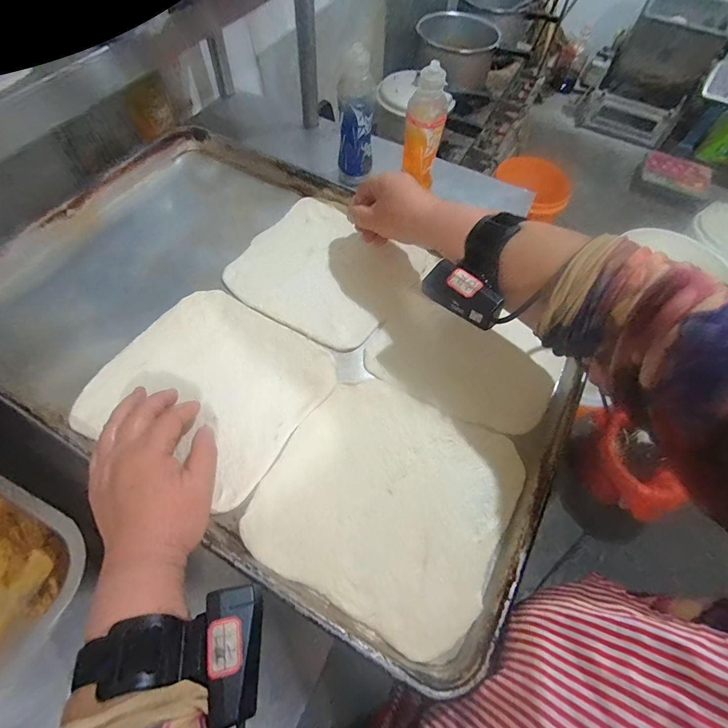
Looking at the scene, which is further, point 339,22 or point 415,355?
point 339,22

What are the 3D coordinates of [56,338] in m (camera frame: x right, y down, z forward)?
(-0.321, -0.027, 0.400)

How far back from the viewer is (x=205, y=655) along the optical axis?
0.231 m

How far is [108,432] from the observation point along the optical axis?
0.301 m

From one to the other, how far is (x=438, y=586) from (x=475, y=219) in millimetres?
309

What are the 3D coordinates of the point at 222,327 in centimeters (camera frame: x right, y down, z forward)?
(-14.9, -3.8, 40.2)

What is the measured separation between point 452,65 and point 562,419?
165.5 cm

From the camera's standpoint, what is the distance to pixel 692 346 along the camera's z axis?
0.747ft

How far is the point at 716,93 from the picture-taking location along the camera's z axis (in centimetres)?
184.3

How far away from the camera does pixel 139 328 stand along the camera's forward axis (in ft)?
1.408

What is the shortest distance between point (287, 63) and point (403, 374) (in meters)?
1.125

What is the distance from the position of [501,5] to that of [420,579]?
2.436m

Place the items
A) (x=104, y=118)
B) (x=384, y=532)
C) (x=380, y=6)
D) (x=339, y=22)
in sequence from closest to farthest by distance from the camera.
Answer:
1. (x=384, y=532)
2. (x=104, y=118)
3. (x=339, y=22)
4. (x=380, y=6)

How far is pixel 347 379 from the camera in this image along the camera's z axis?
38.1 centimetres

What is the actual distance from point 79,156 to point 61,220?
0.441 metres

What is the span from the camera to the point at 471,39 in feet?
5.010

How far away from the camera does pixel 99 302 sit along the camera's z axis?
0.433 m

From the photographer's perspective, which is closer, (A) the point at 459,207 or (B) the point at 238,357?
(A) the point at 459,207

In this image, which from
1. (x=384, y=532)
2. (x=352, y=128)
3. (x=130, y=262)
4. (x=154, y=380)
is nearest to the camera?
(x=384, y=532)

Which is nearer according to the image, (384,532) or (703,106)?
(384,532)

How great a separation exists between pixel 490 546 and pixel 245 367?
0.274m

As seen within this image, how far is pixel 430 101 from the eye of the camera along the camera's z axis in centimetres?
63.5

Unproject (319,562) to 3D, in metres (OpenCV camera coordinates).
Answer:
(-0.035, 0.158, 0.306)
